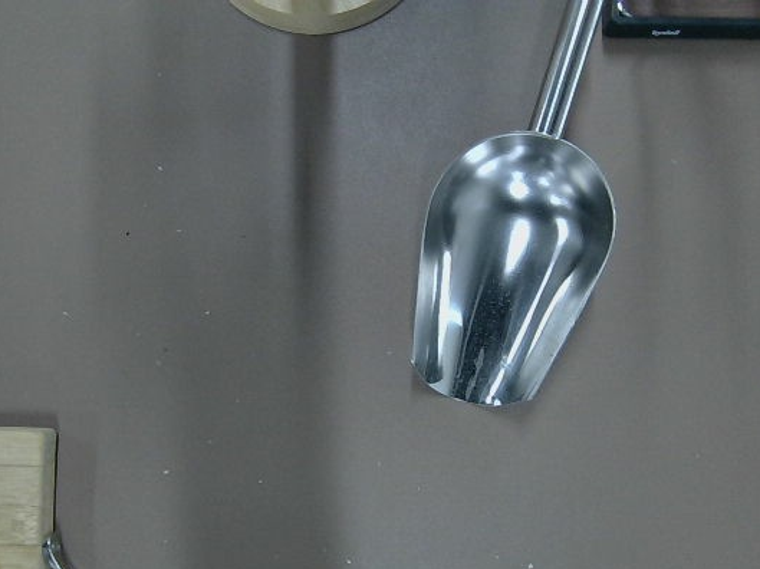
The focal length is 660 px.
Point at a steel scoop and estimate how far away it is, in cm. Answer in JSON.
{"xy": [513, 288], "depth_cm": 35.8}
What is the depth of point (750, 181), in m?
0.38
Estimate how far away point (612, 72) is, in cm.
38.8
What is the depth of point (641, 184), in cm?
38.4
